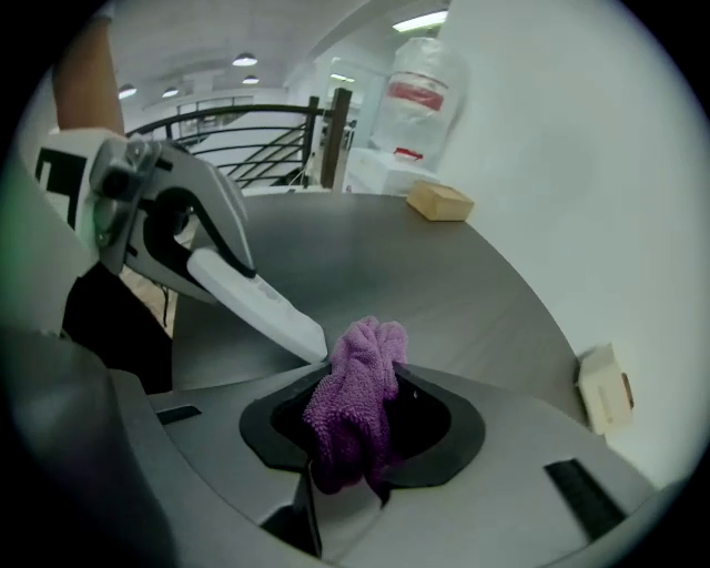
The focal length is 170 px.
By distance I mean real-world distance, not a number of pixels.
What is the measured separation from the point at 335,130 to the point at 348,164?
1369 millimetres

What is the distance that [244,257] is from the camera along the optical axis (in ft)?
0.336

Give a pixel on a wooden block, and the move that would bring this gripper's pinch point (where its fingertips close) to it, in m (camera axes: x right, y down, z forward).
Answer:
(438, 203), offset (0.225, -0.270, 0.314)

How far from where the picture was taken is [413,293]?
0.826ft

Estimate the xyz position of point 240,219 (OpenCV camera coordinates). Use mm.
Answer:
(-82, -42, 96)

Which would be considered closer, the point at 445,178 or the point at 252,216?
the point at 252,216

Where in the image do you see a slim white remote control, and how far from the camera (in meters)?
[249, 300], 0.102 meters

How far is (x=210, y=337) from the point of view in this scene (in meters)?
0.138

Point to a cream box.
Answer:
(605, 388)

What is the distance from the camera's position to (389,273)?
26.7 centimetres

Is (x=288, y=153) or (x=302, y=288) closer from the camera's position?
(x=302, y=288)

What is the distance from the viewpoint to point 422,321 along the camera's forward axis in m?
0.221

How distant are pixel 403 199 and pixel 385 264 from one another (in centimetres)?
36.6

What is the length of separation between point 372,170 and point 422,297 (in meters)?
0.505

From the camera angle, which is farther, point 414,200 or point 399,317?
point 414,200

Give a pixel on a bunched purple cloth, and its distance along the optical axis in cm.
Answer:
(355, 405), 6.5 cm

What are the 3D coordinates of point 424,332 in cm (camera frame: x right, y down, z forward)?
(8.4, 6.8, 21.0)

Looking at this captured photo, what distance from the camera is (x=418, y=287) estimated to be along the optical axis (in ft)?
0.859

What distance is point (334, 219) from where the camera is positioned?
33.6 centimetres

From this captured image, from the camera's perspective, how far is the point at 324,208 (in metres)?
0.358

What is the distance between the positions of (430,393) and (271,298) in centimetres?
12.0
